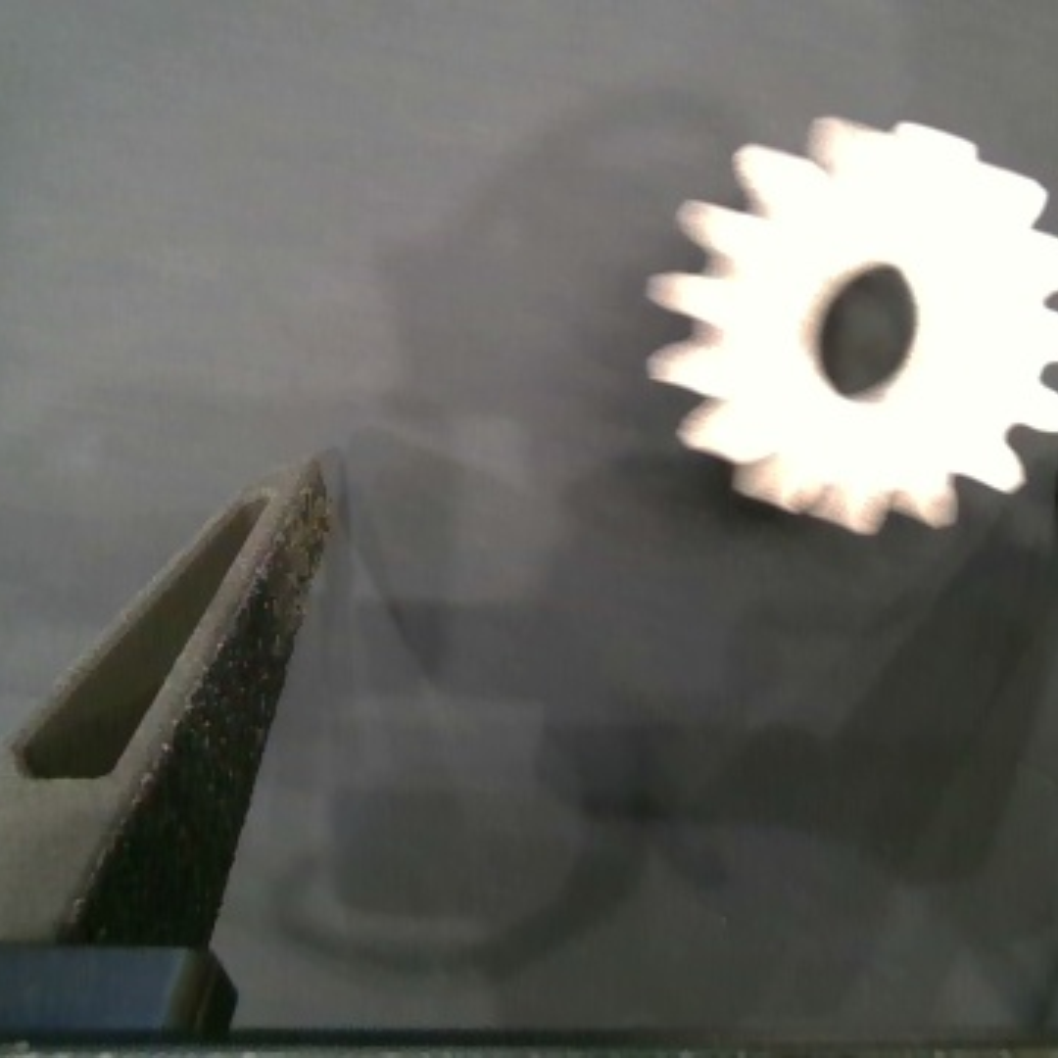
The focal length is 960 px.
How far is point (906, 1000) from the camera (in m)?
0.143
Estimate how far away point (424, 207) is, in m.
0.126
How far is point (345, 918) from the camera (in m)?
0.148
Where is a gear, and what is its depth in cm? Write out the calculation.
Location: (897, 204)
Edges: (810, 513), (932, 130)
Span in the image = √((932 − 810)² + (513 − 130)²) = 402 px
Real span ≈ 4.3 cm
Distance from the camera = focal length × real span ÷ span in the image = 960 × 4.3 ÷ 402 = 10.3 cm
